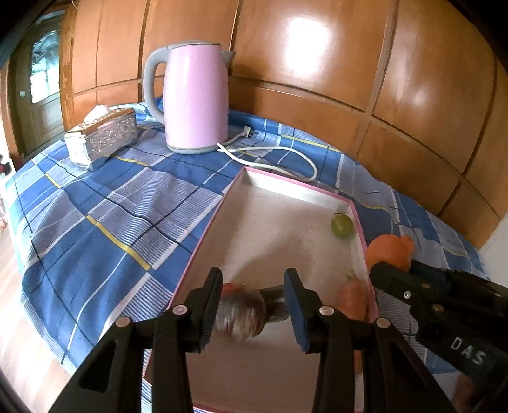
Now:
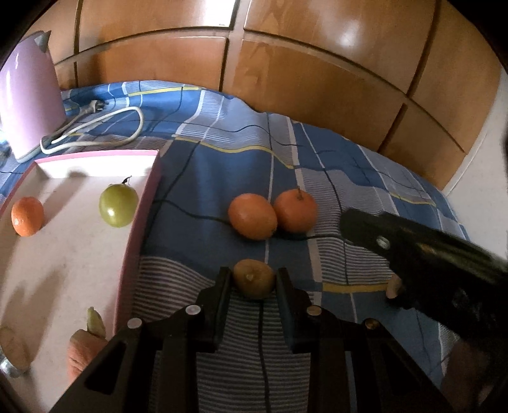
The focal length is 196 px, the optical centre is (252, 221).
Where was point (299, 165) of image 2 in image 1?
[400, 222]
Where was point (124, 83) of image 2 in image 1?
[280, 124]
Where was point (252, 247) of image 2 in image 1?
hidden
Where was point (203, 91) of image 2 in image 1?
[342, 155]
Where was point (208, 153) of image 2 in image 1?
[357, 205]
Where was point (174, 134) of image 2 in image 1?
[335, 185]
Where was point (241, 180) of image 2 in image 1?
[380, 227]
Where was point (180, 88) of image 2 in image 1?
[326, 147]
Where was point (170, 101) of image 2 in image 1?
[317, 153]
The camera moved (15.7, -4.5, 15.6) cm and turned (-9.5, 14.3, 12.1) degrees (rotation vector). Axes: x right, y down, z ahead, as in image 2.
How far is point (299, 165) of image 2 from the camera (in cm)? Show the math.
Same point in image 1: (400, 222)
Lens distortion: too large to triangulate
Depth ≈ 23.8 cm
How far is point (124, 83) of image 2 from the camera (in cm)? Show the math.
Same point in image 1: (280, 124)
Lens distortion: too large to triangulate
Depth ≈ 25.3 cm
